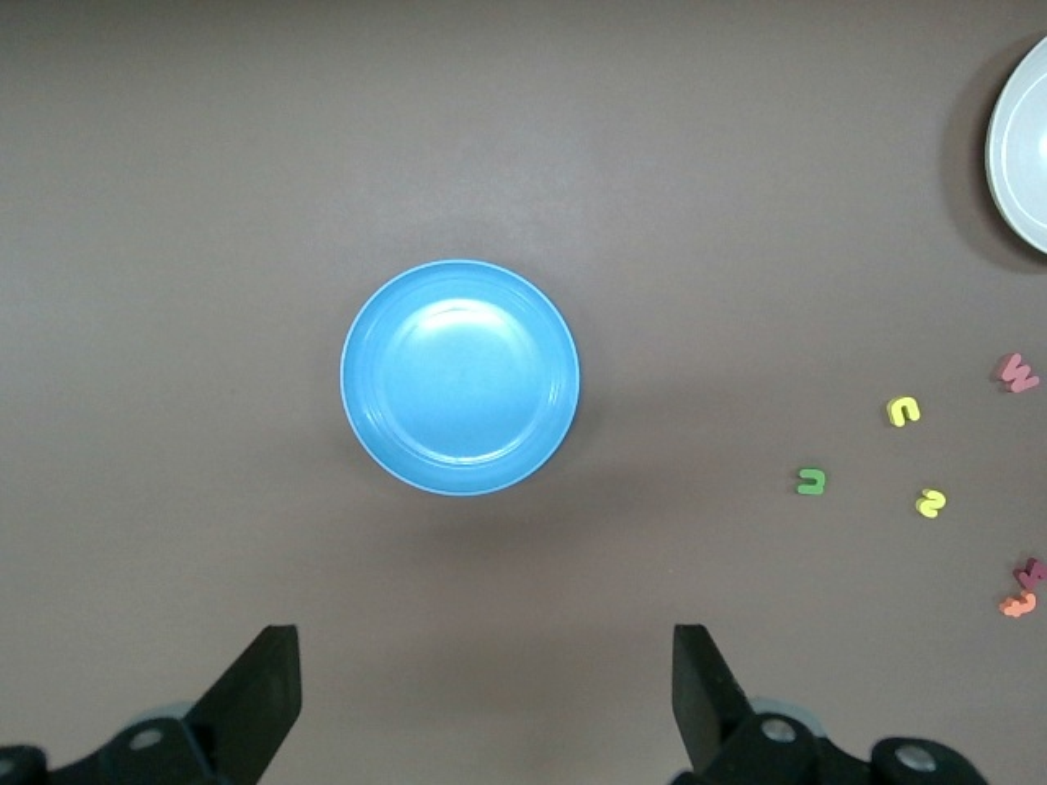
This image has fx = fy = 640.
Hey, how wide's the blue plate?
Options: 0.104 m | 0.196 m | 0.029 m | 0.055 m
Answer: 0.196 m
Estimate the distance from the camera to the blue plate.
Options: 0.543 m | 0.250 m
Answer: 0.543 m
